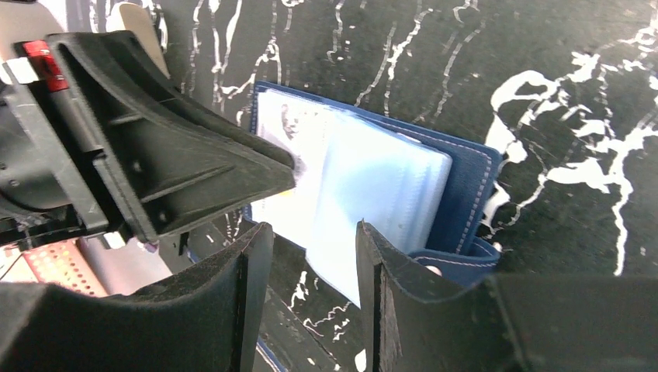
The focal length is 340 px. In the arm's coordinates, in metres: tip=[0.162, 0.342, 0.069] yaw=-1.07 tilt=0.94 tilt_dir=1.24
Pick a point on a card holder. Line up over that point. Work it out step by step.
Card holder: pixel (458, 255)
Spot straight below the gripper: (358, 211)
Gap right in the picture ≈ 0.055 m
Gap up in the picture ≈ -0.006 m
Picture right, in the arm's axes = (cos(yaw), sin(yaw)) = (cos(-1.07), sin(-1.07)) = (0.480, -0.877)
Picture up, in the arm's axes = (-sin(yaw), cos(yaw)) = (0.877, 0.480)
Move = gap right × picture right + gap up × picture up = 0.055 × (0.480, -0.877) + (-0.006) × (0.877, 0.480) = (0.021, -0.051) m
Goal = tip + move = (0.162, 0.342) + (0.021, -0.051) = (0.183, 0.291) m
Distance to move = √(0.021² + (-0.051)²) = 0.055 m
Lined up before the move (within 0.02 m)? 0.055 ≥ 0.02, so no
